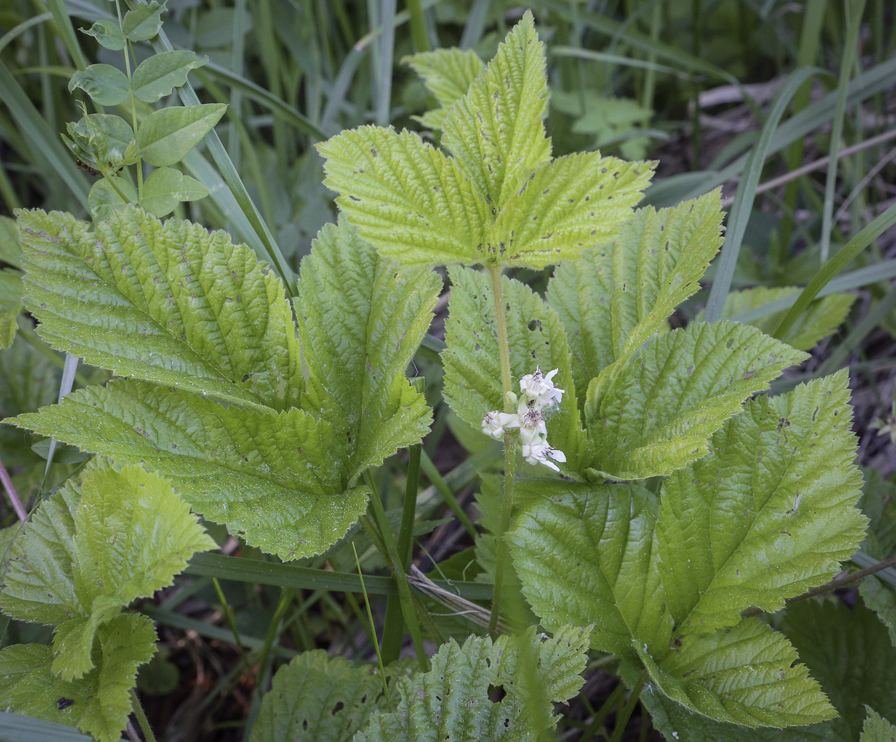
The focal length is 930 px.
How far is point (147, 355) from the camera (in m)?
0.210
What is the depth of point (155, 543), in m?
0.193
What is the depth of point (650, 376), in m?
0.223
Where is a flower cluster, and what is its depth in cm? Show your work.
Pixel: (530, 419)
Opposite edges: (528, 461), (536, 367)
Size in pixels = sqrt((536 - 528)^2 + (461 - 367)^2) = 94 px
True size ≈ 1.9 cm
Depth = focal length * true size / size in pixels = 930 * 1.9 / 94 = 18.8 cm
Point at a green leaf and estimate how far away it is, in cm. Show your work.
Pixel: (219, 461)
Opposite edges: (18, 417), (362, 511)
Size in pixels = sqrt((362 - 18)^2 + (511 - 417)^2) = 357 px
True size ≈ 7.9 cm
Depth = focal length * true size / size in pixels = 930 * 7.9 / 357 = 20.6 cm
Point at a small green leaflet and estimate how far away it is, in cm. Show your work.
Pixel: (161, 303)
Opposite edges: (22, 241), (298, 362)
Size in pixels = sqrt((298 - 22)^2 + (362 - 241)^2) = 301 px
True size ≈ 7.0 cm
Depth = focal length * true size / size in pixels = 930 * 7.0 / 301 = 21.6 cm
